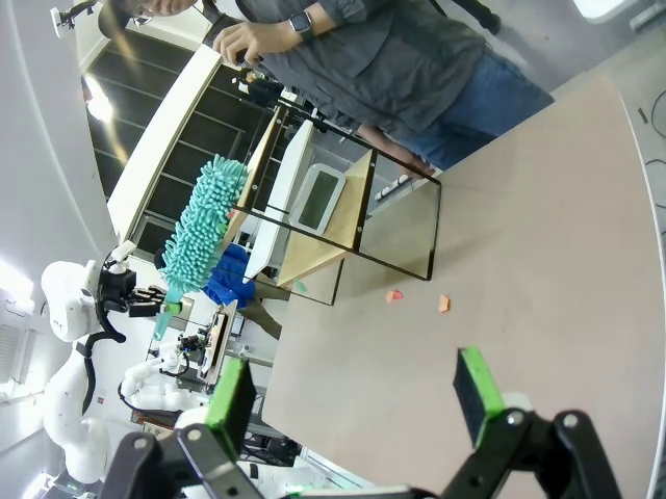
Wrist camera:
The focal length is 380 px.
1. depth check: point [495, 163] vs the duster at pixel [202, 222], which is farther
The duster at pixel [202, 222] is the farther one.
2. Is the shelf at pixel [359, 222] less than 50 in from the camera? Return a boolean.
True
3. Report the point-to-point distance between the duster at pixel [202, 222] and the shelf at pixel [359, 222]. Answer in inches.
Approximately 11.4 in.
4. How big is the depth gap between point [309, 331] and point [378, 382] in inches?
Something like 16.0 in.
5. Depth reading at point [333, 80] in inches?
Its depth is about 27.6 in.
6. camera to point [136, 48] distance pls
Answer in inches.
187.1 in or so.
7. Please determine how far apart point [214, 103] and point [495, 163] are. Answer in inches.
Roughly 212.7 in in a straight line.
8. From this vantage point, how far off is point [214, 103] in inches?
Roughly 200.3 in from the viewpoint.
